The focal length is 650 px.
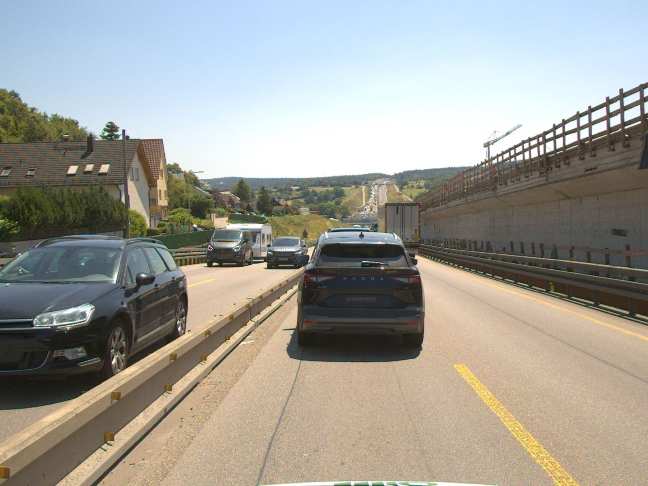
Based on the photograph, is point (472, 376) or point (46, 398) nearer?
point (46, 398)

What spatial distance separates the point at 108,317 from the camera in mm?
7457

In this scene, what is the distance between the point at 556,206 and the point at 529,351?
23039 millimetres

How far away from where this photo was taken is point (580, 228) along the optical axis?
2729cm

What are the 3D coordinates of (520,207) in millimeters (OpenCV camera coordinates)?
(11144, -1921, 36597)

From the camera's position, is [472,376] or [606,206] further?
[606,206]

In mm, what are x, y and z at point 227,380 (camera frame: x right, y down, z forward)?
(-1045, 1427, 7171)

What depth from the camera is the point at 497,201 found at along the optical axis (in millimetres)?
39410

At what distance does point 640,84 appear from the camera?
60.9ft

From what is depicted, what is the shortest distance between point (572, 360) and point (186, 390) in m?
4.94

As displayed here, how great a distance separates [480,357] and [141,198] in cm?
6846

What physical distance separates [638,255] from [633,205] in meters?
1.65

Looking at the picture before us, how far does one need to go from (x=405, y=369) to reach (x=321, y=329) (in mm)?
1219

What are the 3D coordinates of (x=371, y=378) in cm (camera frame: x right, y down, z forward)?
(53, 144, 729)

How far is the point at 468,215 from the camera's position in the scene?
53455mm

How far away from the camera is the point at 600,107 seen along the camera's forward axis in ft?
72.0

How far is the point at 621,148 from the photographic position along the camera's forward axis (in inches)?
810

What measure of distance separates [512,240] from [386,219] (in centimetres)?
1516

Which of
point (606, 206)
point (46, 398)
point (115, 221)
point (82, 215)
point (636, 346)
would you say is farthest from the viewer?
point (115, 221)

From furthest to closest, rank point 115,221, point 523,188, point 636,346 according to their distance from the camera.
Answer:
point 115,221 > point 523,188 > point 636,346

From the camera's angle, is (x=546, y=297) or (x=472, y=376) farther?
(x=546, y=297)

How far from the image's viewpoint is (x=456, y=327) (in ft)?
37.3

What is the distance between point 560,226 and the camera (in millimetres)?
29843
